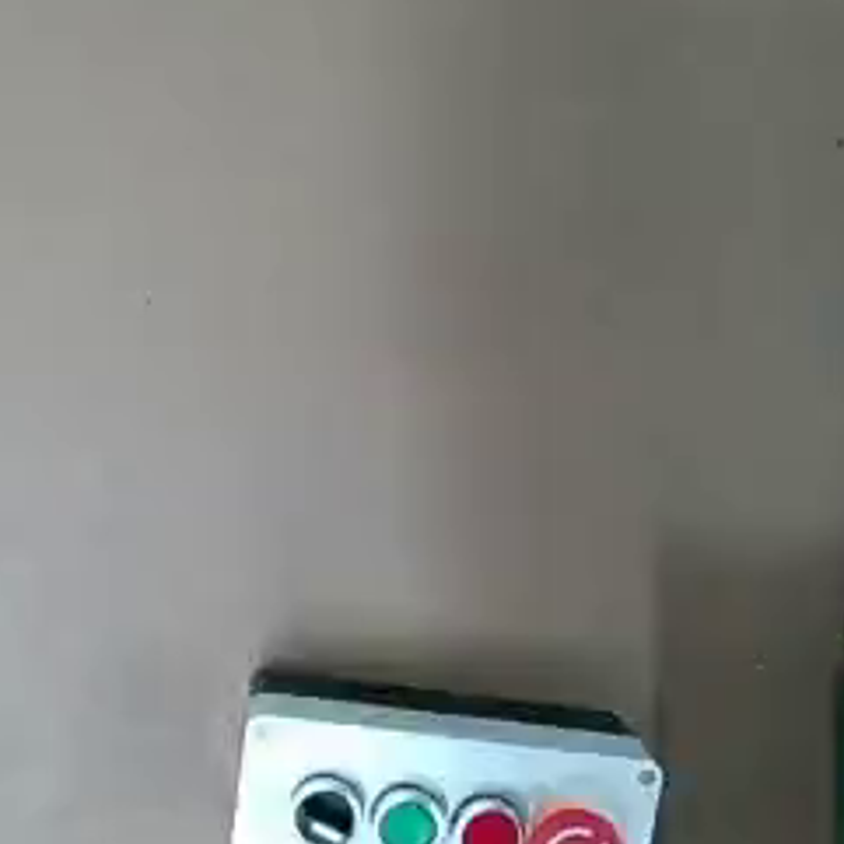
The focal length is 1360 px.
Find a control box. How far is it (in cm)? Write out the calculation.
Position in the image: (393, 793)
Edges: (243, 773), (653, 824)
Span in the image = √((653 - 243)² + (824 - 773)²) = 413 px
Actual span ≈ 16.9 cm
Distance from the camera = focal length × actual span / span in the image = 1360 × 16.9 / 413 = 55.7 cm
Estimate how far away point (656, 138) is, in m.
0.572
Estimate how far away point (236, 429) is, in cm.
59.6
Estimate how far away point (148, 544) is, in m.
0.605
